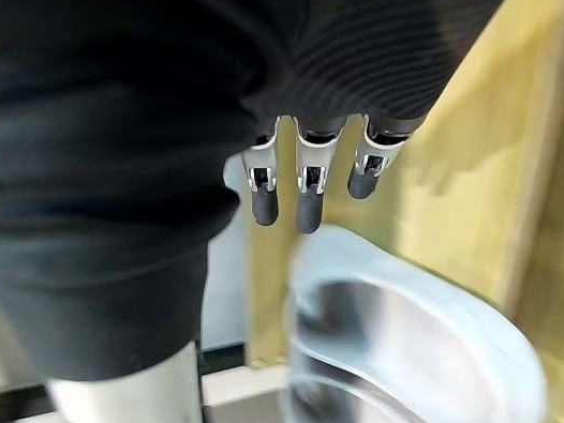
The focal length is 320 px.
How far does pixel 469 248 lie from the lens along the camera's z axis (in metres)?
0.172

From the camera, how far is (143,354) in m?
0.052

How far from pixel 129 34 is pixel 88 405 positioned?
5.5 centimetres

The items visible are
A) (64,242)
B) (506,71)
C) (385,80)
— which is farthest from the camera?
(506,71)

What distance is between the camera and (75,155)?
4.2cm

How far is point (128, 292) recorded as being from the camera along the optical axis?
0.048m

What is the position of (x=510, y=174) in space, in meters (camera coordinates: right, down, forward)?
(0.111, -0.018, 0.159)

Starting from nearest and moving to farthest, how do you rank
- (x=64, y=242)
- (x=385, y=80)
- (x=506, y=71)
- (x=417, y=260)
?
(x=64, y=242)
(x=385, y=80)
(x=506, y=71)
(x=417, y=260)

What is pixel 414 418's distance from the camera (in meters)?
0.187

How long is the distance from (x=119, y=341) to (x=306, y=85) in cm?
5.7

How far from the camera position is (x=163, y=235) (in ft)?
0.160

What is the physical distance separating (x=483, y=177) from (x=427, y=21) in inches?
5.21

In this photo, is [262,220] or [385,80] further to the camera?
[262,220]

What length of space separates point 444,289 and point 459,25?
6.53 inches

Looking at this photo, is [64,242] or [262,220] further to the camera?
[262,220]

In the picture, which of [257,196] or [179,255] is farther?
[257,196]

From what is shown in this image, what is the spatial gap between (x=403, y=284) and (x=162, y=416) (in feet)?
0.571

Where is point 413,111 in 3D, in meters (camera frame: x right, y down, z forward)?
(0.032, -0.024, 0.082)

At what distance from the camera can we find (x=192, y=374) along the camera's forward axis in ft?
0.204

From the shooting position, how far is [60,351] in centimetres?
4.8

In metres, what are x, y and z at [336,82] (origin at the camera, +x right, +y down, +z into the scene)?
(0.011, -0.025, 0.066)

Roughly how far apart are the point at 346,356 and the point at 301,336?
3.7 cm

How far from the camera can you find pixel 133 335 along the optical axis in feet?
0.165
